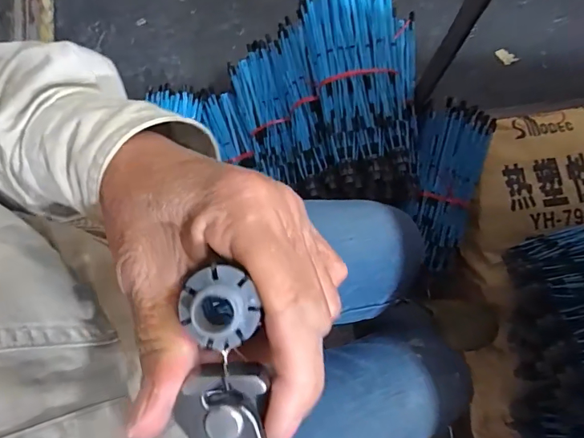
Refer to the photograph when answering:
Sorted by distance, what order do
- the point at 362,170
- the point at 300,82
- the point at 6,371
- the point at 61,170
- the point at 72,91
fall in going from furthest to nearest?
the point at 300,82
the point at 362,170
the point at 72,91
the point at 61,170
the point at 6,371

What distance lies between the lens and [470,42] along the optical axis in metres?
1.073

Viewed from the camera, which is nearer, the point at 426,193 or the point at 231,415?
the point at 231,415

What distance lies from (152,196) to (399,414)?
357mm

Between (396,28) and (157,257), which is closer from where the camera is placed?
(157,257)

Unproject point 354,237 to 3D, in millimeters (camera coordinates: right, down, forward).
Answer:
(62, 18, 449)

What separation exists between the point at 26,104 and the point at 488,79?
1.055 meters

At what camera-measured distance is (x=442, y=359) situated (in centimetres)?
45.6

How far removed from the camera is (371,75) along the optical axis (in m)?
0.680

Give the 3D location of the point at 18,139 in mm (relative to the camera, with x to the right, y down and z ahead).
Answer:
(-124, -36, 205)

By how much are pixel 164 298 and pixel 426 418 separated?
0.373 meters

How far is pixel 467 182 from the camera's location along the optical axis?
77.8 cm

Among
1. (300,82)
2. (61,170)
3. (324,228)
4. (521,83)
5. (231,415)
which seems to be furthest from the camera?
(521,83)

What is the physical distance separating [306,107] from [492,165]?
1.185ft

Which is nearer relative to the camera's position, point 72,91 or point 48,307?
point 48,307

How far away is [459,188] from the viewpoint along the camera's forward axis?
0.771 meters

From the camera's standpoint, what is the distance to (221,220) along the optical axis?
0.142 meters

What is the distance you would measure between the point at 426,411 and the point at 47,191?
382 millimetres

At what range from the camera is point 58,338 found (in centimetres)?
19.0

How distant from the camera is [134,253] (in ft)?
0.500

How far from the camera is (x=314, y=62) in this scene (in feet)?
2.377

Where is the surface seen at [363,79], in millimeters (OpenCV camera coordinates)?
(109, -212, 684)

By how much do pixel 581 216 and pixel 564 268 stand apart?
15.0cm
